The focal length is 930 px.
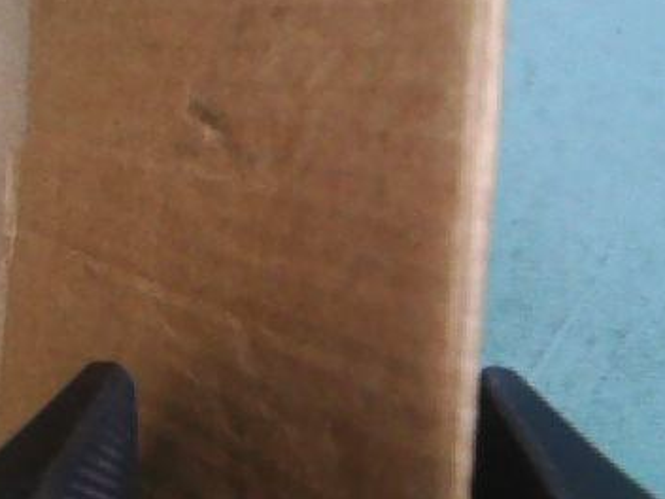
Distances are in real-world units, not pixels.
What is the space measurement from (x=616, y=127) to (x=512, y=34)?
2.9cm

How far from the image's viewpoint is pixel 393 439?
94mm

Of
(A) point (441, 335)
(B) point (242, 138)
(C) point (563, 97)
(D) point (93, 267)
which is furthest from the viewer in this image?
(C) point (563, 97)

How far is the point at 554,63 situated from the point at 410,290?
0.371 feet

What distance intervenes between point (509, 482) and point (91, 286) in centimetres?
7.4

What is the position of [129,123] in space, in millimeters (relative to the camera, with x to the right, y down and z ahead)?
(-30, -19, 136)

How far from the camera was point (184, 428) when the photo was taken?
0.124 metres

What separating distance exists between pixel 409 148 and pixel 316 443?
34 mm

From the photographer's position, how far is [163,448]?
0.129 metres

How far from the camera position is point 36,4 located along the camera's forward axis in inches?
6.49

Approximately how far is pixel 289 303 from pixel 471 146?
3.1 centimetres

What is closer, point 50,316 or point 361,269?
point 361,269

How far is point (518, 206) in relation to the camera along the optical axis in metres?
0.193

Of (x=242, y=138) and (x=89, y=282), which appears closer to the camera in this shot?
(x=242, y=138)

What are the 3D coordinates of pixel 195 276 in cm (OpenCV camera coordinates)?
(-1.8, 0.4, 12.2)

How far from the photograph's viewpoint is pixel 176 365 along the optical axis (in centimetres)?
12.5

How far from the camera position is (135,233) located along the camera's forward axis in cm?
13.5

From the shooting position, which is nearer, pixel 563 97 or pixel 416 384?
pixel 416 384

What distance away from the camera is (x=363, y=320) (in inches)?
3.82

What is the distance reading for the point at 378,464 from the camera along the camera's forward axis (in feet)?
0.315

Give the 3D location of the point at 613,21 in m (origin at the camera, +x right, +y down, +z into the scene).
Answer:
(0.057, -0.046, 0.190)

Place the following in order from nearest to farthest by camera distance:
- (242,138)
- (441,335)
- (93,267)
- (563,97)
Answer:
(441,335), (242,138), (93,267), (563,97)

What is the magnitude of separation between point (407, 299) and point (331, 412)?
17mm
